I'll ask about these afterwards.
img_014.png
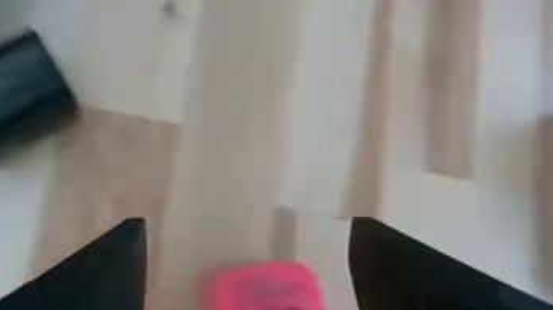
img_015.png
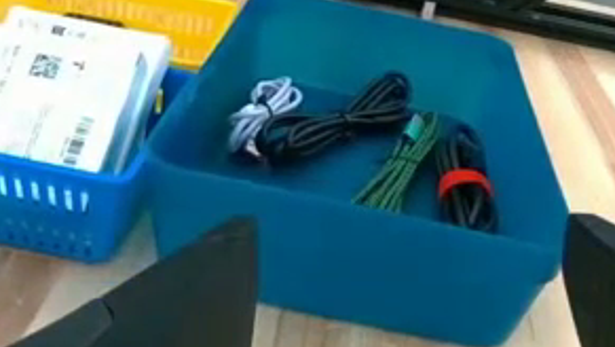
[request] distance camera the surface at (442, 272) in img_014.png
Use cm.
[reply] About 8.3cm
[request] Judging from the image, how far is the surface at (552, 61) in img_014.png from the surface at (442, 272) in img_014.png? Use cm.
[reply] About 22.6cm
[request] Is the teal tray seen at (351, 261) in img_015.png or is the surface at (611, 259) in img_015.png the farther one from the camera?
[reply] The teal tray seen at (351, 261) in img_015.png
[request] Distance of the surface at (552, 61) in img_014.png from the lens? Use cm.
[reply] About 27.1cm
